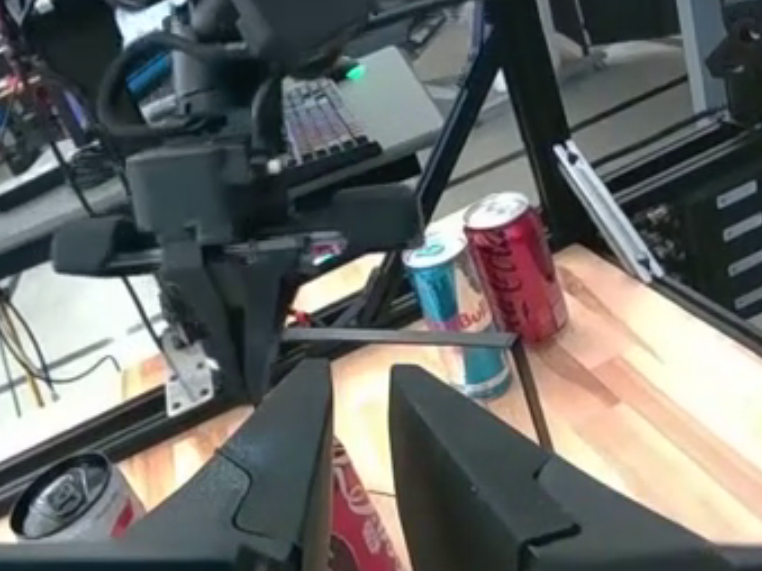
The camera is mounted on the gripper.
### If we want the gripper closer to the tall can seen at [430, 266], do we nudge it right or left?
right

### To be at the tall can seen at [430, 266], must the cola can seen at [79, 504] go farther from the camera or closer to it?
farther

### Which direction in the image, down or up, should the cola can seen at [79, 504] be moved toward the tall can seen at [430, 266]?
up

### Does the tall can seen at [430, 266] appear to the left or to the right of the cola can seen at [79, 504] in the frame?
right

